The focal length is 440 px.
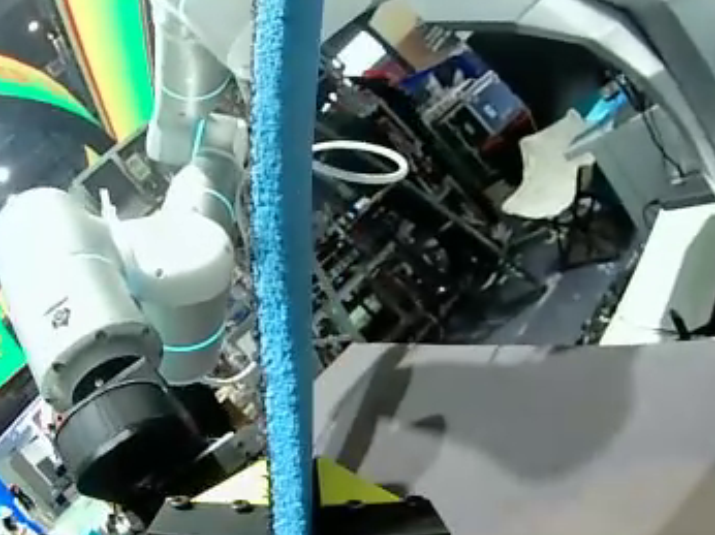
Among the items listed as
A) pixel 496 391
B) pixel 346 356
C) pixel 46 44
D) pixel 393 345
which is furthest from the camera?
pixel 46 44

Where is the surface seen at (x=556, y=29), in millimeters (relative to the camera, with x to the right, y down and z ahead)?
(242, -285, 427)

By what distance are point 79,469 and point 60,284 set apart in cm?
13.9

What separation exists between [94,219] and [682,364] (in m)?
0.47

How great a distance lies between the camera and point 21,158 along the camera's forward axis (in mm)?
4729

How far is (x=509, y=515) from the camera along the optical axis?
269mm

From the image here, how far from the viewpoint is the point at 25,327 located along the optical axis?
0.738ft

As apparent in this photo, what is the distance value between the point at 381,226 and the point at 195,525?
2504 millimetres

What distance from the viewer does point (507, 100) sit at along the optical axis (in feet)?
14.80

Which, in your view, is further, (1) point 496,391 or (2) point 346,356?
(2) point 346,356

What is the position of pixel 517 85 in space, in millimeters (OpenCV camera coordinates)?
(427, -481, 1031)

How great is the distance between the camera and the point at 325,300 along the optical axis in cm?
229.0

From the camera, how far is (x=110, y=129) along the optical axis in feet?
16.91

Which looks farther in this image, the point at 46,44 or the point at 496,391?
the point at 46,44

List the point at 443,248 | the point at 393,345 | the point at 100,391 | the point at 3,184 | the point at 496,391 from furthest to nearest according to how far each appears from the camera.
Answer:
the point at 3,184 > the point at 443,248 > the point at 393,345 > the point at 496,391 > the point at 100,391

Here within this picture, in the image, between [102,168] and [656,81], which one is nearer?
[656,81]

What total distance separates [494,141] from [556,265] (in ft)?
8.14

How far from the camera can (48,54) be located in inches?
159.55

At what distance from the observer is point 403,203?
2.31 metres

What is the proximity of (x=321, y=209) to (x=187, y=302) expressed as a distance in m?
2.15

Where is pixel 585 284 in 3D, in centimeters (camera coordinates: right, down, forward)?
(107.0, 5.9, 184.9)

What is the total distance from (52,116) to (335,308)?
4.69 meters

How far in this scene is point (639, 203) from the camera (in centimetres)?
93.6
